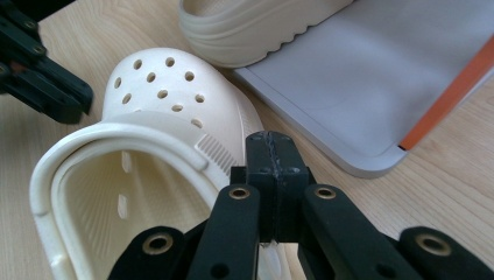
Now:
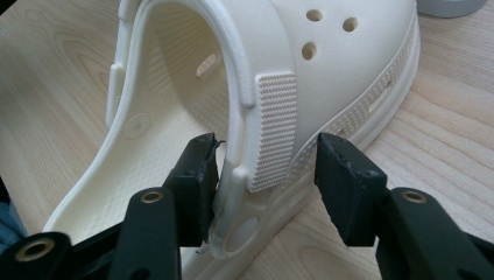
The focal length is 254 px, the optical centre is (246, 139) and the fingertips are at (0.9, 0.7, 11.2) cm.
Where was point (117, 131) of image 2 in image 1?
[20, 221]
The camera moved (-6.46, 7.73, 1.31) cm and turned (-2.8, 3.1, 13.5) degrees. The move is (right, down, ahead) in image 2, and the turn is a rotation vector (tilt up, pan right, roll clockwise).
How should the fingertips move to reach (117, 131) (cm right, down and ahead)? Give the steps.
Same point in image 1: (20, 221)
Lens distortion: small
Corrected for the turn = (20, 221) rotated by (2.8, -3.1, -13.5) degrees = (24, 264)
Disparity in y = 264 - 131 = 133 px
Pixels from centre = 264 - 139 = 125 px
Depth = (focal length * move down - pixels from centre * move ahead) / disparity = (254 * 7.73 - 125 * 1.31) / 133 = (1963.42 - 163.75) / 133 = 1799.67 / 133 = 13.5 cm
Right of the camera = (x - centre x) * depth / focal length = (117 - 246) * 13.5 / 254 = -6.9 cm
Down from the camera = (y - centre y) * depth / focal length = (131 - 139) * 13.5 / 254 = -0.4 cm
Offset = (right, down, depth) - fingertips = (-6.9, -0.4, 13.5) - (0.9, 0.7, 11.2) = (-7.8, -1.1, 2.3) cm
Between the fingers? no
